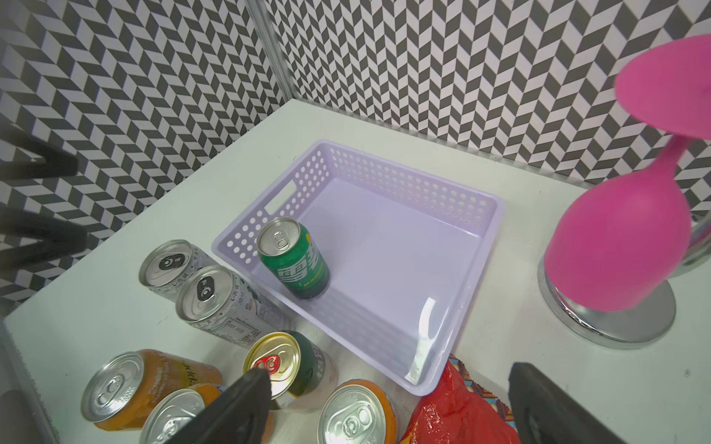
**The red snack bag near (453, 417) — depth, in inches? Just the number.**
9.6

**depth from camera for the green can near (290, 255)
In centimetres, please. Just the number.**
29.4

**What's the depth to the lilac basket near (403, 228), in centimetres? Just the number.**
41.5

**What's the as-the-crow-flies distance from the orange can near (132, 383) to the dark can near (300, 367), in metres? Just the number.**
0.155

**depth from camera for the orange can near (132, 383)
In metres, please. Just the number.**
0.225

